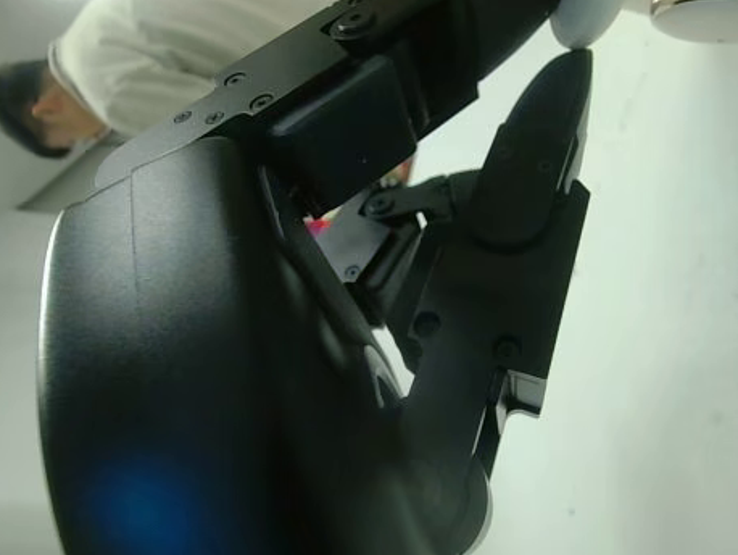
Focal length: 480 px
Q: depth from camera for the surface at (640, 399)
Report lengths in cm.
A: Approximately 9.2cm
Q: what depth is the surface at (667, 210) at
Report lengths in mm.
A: Approximately 86mm
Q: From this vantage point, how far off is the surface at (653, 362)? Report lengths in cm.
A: Approximately 8.8cm
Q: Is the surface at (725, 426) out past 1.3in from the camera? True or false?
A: True
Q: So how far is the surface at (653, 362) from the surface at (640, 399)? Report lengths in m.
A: Approximately 0.009m
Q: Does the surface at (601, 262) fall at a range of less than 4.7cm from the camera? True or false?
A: False
